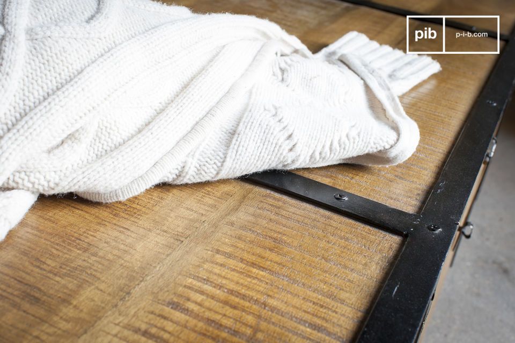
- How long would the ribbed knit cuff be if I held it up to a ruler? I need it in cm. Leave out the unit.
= 10
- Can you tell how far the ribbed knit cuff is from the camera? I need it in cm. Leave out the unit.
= 69
